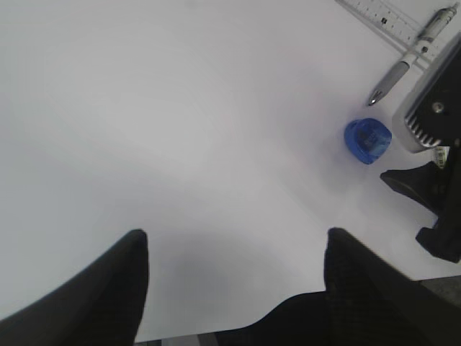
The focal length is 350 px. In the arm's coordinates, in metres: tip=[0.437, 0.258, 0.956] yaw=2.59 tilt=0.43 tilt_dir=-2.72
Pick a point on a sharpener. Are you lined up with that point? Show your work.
Sharpener: pixel (367, 140)
Where the gripper would land: (180, 196)
Gap right in the picture ≈ 0.166 m
Gap up in the picture ≈ 0.048 m
Picture right, in the arm's axes = (cos(yaw), sin(yaw)) = (cos(2.59), sin(2.59)) = (-0.852, 0.524)
Picture up, in the arm's axes = (-sin(yaw), cos(yaw)) = (-0.524, -0.852)
Move = gap right × picture right + gap up × picture up = 0.166 × (-0.852, 0.524) + 0.048 × (-0.524, -0.852) = (-0.167, 0.046) m
New position = tip + move = (0.437, 0.258) + (-0.167, 0.046) = (0.270, 0.304) m
Distance to move = √((-0.167)² + 0.046²) = 0.173 m
Lined up (within 0.02 m)? 0.173 ≥ 0.02, so no
